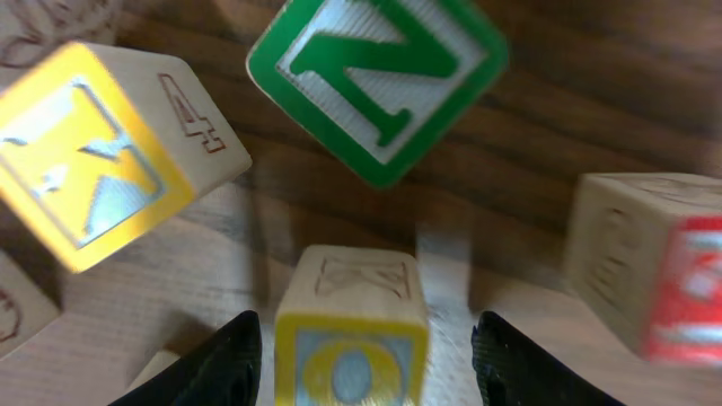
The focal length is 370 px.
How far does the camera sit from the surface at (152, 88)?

2.6 in

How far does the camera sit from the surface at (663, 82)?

3.2 in

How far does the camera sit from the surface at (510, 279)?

3.9 in

